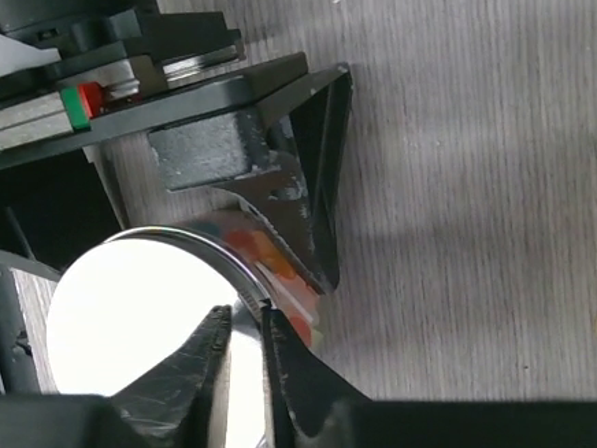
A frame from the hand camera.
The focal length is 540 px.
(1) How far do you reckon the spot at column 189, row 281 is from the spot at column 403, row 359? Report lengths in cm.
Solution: That's roughly 9.8 cm.
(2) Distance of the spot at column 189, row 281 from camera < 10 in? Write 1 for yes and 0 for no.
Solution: 1
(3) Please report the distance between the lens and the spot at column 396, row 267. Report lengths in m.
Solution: Close to 0.204 m.
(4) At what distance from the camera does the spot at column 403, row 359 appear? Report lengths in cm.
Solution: Depth: 21.0 cm.
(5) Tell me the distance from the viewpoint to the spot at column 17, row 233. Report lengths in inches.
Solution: Its depth is about 6.8 in.
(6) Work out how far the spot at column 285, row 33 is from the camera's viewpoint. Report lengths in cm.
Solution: The camera is 20.0 cm from the spot at column 285, row 33.
